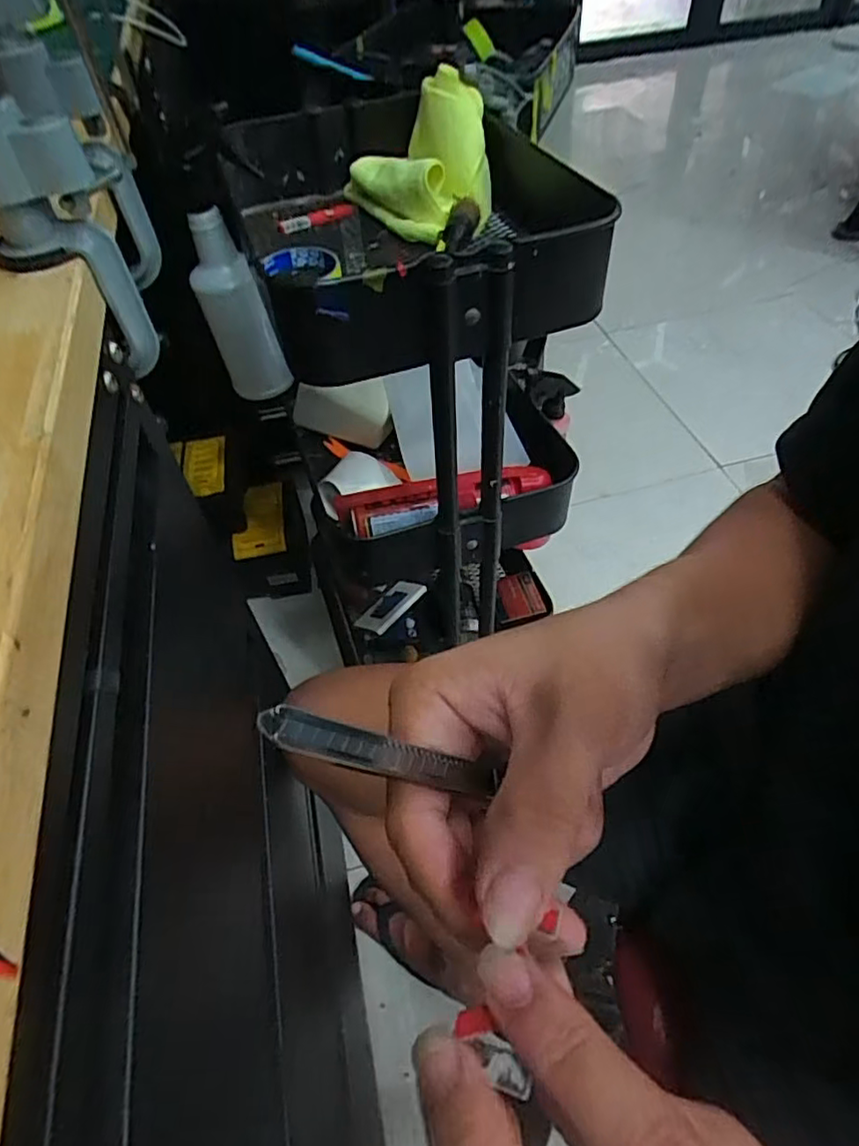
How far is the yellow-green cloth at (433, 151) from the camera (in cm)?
67.8
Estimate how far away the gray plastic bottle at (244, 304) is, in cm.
75.7
